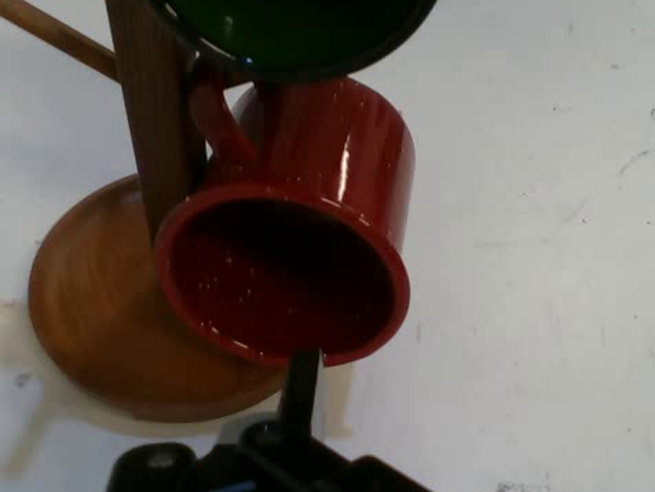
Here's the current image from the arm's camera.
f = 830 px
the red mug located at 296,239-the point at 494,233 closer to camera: red mug located at 296,239
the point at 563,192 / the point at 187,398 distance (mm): 247
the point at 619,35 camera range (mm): 580
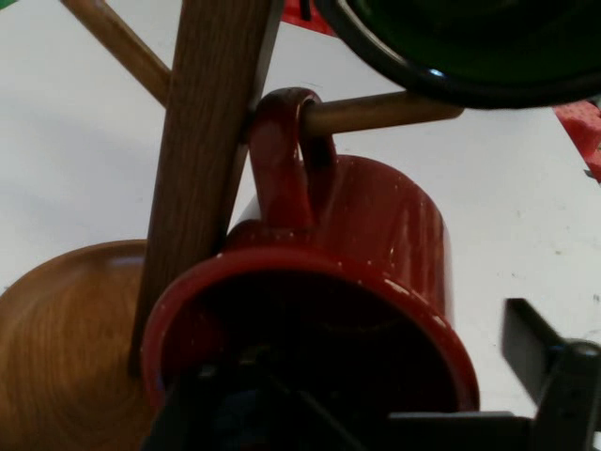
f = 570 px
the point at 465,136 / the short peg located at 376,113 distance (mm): 456
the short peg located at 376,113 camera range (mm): 155
